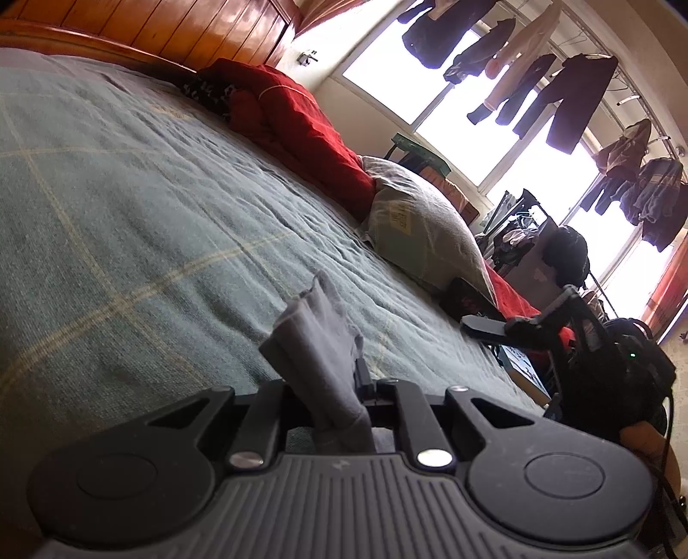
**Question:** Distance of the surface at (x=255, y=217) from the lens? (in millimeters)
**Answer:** Somewhere near 338 millimeters.

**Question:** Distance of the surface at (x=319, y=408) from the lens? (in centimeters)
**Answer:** Depth: 8.7 centimeters.

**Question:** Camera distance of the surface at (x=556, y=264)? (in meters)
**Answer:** Roughly 1.774 meters.

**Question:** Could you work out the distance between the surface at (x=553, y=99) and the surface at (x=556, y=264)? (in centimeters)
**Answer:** Approximately 109.0 centimeters.

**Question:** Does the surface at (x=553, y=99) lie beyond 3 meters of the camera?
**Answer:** No.

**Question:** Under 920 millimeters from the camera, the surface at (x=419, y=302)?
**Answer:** Yes.

